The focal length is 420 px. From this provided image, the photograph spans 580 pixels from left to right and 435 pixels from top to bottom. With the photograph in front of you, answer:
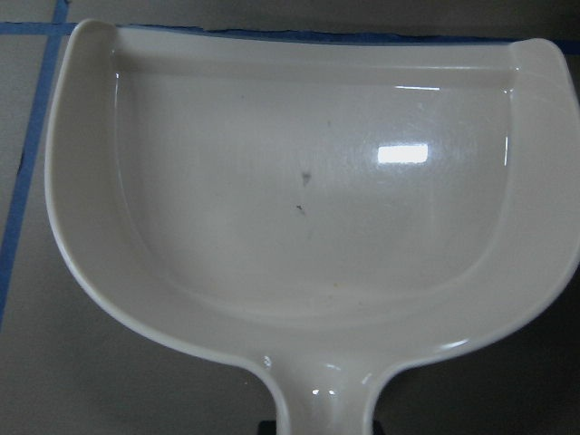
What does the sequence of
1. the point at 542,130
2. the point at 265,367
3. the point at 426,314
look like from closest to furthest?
the point at 265,367, the point at 426,314, the point at 542,130

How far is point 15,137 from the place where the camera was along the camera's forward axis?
24.5cm

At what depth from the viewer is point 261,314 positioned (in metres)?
0.207

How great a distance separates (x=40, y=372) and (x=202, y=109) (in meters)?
0.164

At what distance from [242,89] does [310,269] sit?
10.8 centimetres

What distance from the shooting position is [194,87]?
238 millimetres

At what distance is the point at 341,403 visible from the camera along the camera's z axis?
0.527 feet

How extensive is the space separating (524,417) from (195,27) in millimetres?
281

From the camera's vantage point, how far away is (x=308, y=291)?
213mm

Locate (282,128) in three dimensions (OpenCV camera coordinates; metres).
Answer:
(-0.005, -0.051, 0.233)

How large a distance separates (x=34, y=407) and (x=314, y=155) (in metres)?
0.196

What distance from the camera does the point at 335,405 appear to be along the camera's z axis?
0.527 ft

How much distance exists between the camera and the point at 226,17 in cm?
25.8

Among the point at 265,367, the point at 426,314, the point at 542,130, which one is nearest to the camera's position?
the point at 265,367

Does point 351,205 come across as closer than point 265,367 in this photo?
No

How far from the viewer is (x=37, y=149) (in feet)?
0.801

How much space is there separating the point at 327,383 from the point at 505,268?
103mm

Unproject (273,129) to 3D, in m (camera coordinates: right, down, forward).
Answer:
(-0.010, -0.050, 0.233)

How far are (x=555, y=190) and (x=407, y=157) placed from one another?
0.235ft

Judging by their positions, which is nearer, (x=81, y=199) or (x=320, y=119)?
(x=81, y=199)

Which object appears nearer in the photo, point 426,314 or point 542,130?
point 426,314

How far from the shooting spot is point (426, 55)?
0.234m

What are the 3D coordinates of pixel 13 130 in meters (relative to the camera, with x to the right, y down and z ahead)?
(-0.163, -0.052, 0.246)
